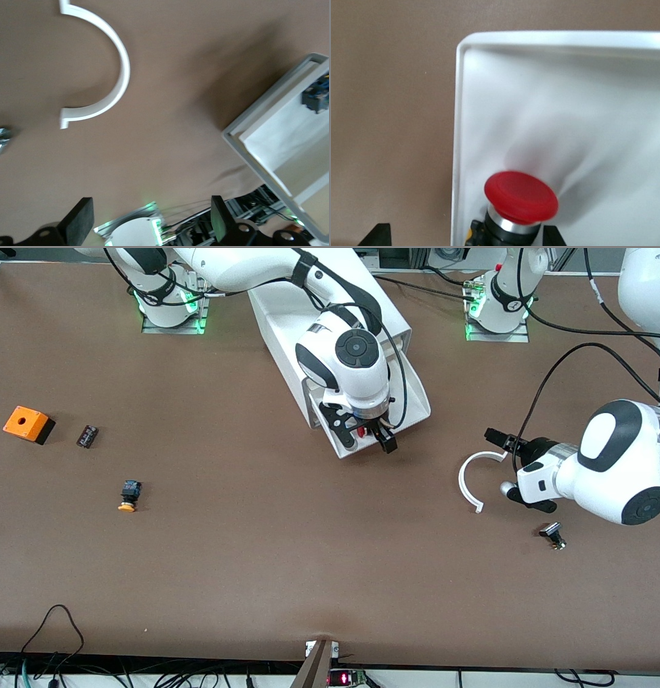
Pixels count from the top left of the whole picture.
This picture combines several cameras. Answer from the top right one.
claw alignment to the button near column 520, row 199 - 28 mm right, 31 mm up.
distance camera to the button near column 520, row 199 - 134 mm.
